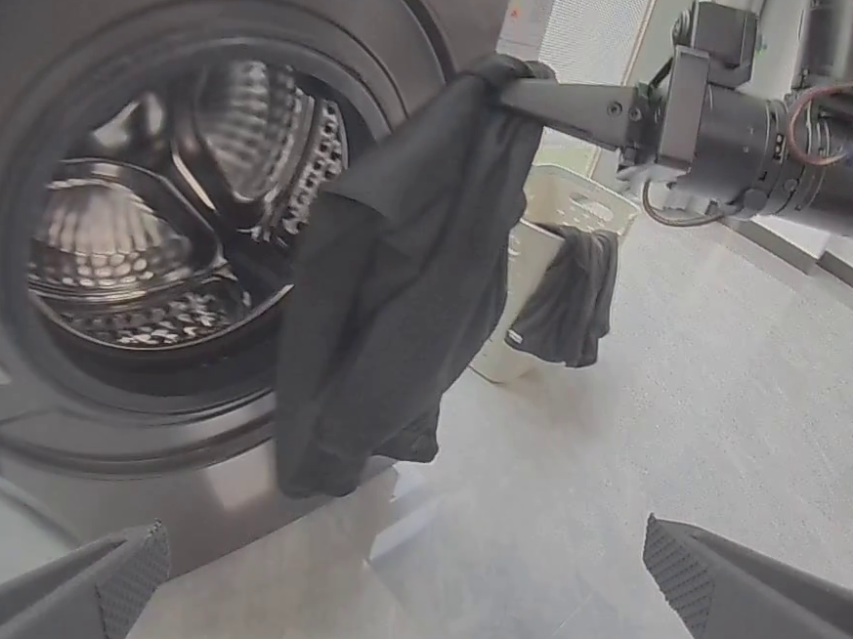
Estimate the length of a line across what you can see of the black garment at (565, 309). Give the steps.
Real size: about 24.0 cm
Opposite edges: (547, 361), (595, 230)
Apparent size = sqrt((595 - 547)^2 + (361 - 230)^2) = 140 px
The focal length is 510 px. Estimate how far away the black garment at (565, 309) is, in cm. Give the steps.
Distance = focal length * real size / apparent size = 510 * 24.0 / 140 = 87.4 cm
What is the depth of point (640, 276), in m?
1.57
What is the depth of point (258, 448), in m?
0.51
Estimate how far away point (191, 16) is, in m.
0.26
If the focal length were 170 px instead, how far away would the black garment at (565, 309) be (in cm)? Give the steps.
Distance = focal length * real size / apparent size = 170 * 24.0 / 140 = 29.1 cm
